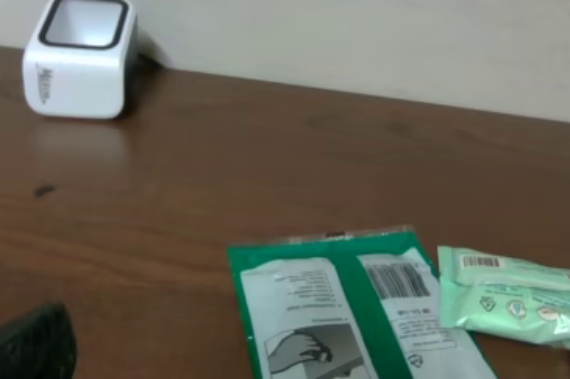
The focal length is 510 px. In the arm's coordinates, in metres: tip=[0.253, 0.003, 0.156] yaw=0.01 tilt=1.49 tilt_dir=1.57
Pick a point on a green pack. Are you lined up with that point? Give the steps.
Green pack: pixel (372, 376)
Spot straight below the gripper: below the picture
Offset right in the picture ~ 0.043 m
Offset up in the picture ~ 0.110 m
Picture right, in the arm's axes = (cos(yaw), sin(yaw)) = (cos(0.01), sin(0.01)) = (1.000, 0.010)
Picture up, in the arm's axes = (-sin(yaw), cos(yaw)) = (-0.010, 1.000)
Move = offset right * picture right + offset up * picture up = 0.043 * (1.000, 0.010) + 0.110 * (-0.010, 1.000) = (0.042, 0.110) m
New position = tip + move = (0.253, 0.003) + (0.042, 0.110) = (0.295, 0.113) m
Distance to move = sqrt(0.042**2 + 0.110**2) = 0.118 m
Lined up (within 0.02 m)? 0.118 >= 0.02, so no
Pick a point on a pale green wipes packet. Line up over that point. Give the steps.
Pale green wipes packet: pixel (509, 298)
Spot straight below the gripper: below the picture
Offset right in the picture ~ 0.133 m
Offset up in the picture ~ 0.167 m
Picture right, in the arm's axes = (cos(yaw), sin(yaw)) = (cos(0.01), sin(0.01)) = (1.000, 0.010)
Picture up, in the arm's axes = (-sin(yaw), cos(yaw)) = (-0.010, 1.000)
Move = offset right * picture right + offset up * picture up = 0.133 * (1.000, 0.010) + 0.167 * (-0.010, 1.000) = (0.131, 0.168) m
New position = tip + move = (0.253, 0.003) + (0.131, 0.168) = (0.384, 0.171) m
Distance to move = sqrt(0.131**2 + 0.168**2) = 0.213 m
Lined up already (within 0.02 m)? 0.213 >= 0.02, so no
